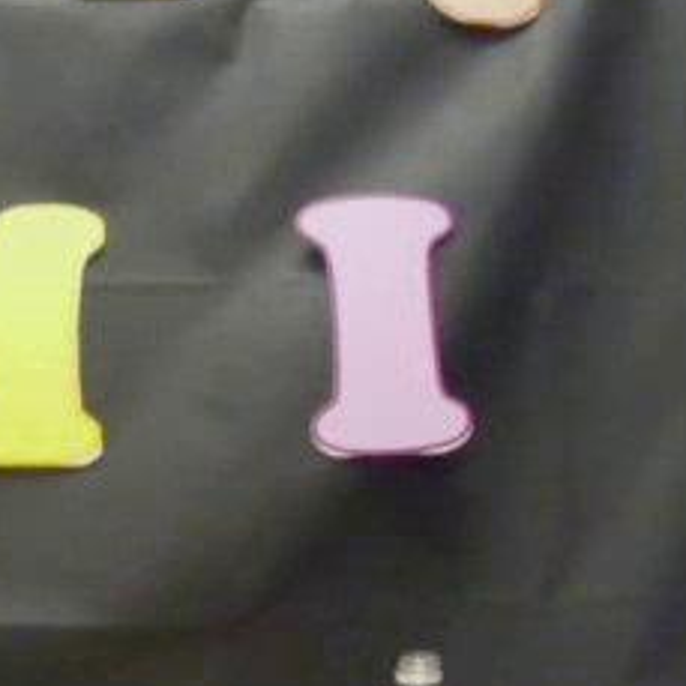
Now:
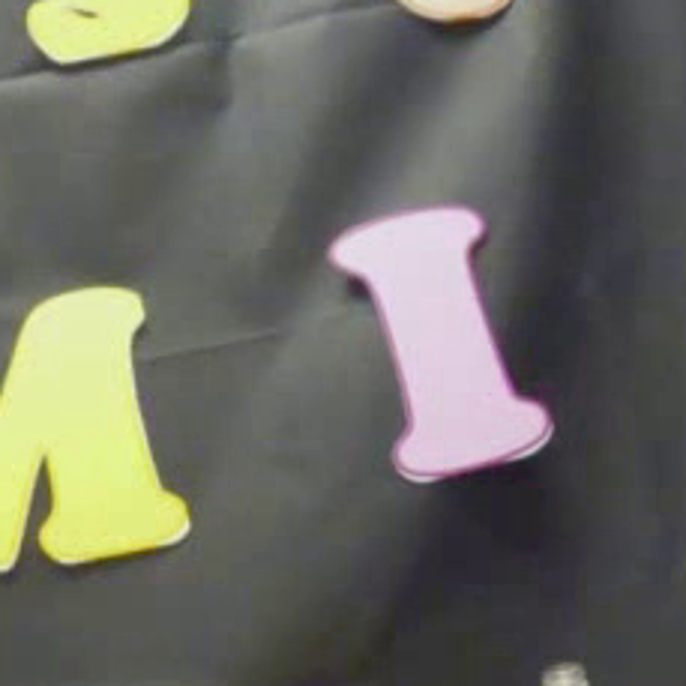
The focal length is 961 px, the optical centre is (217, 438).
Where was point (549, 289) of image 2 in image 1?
[501, 297]
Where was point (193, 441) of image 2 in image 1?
[121, 372]
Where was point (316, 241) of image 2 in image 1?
[286, 204]
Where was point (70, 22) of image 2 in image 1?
out of view
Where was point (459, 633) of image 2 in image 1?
[336, 611]
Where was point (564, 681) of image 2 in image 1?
[419, 668]
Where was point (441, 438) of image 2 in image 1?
[363, 418]
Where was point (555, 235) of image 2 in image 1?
[518, 247]
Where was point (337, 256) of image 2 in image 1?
[303, 223]
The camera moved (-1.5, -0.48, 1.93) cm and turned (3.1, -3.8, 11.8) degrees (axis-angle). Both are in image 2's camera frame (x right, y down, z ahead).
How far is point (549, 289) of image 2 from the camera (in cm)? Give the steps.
Same point in image 1: (501, 297)
Lens distortion: too large to triangulate
Depth by eye: about 95.1 cm
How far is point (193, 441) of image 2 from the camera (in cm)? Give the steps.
Same point in image 1: (121, 372)
Lens distortion: too large to triangulate
Depth by eye: about 93.4 cm
